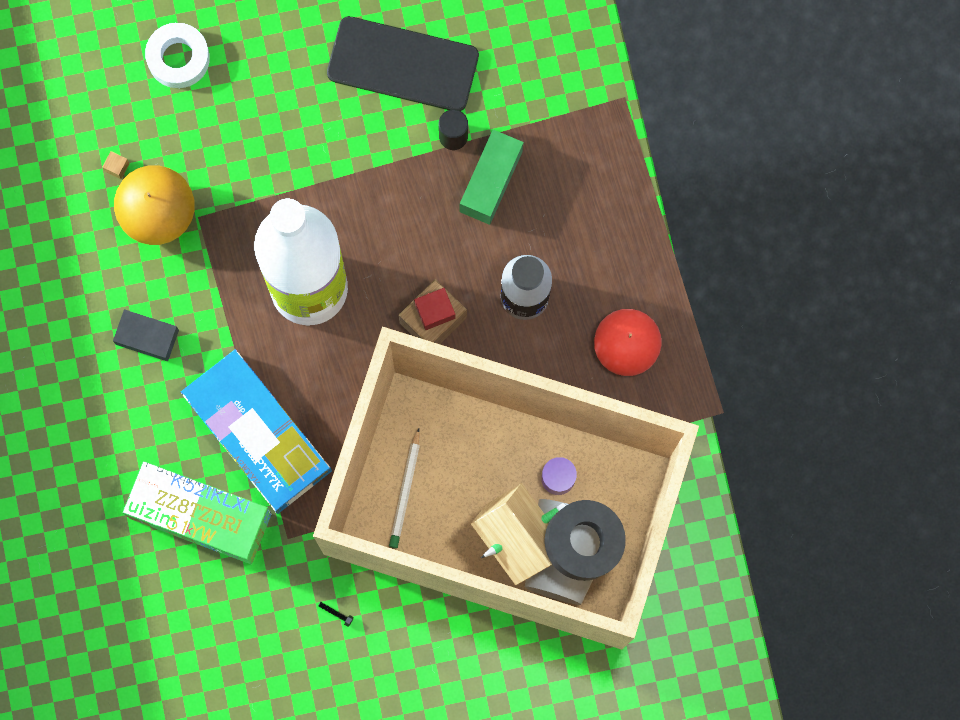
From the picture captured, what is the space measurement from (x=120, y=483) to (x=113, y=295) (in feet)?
0.61

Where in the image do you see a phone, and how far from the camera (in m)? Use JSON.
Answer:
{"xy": [402, 63], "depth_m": 2.429}

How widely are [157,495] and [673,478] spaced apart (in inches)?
19.33

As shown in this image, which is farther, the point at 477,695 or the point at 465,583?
the point at 477,695

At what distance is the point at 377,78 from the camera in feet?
7.96

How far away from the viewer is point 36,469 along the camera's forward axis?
236.4 centimetres

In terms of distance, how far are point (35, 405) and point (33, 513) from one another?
0.346ft

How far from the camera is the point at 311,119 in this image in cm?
242.7

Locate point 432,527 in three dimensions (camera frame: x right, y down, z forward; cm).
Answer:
(-4.6, 16.1, 235.3)

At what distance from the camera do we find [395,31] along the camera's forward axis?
7.989ft

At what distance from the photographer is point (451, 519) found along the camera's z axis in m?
2.35

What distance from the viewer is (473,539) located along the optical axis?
2351 mm

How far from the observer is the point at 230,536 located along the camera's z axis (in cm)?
230.0

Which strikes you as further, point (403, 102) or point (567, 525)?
point (403, 102)

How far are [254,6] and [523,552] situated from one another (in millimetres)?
628

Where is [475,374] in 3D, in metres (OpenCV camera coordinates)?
(-0.004, 0.013, 2.246)

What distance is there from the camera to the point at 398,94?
2.42 m
